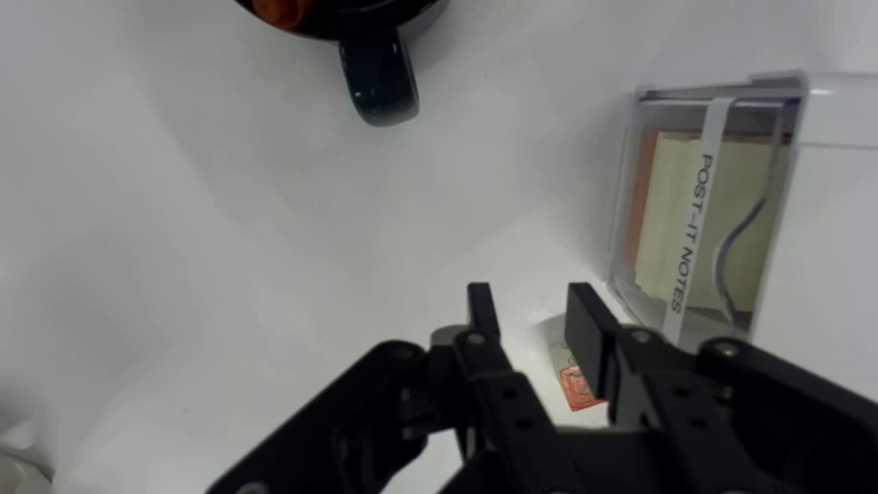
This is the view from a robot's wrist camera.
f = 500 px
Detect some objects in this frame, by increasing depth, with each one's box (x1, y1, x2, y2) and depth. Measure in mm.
dark green mug: [236, 0, 449, 126]; 179 mm
orange object: [623, 129, 660, 268]; 270 mm

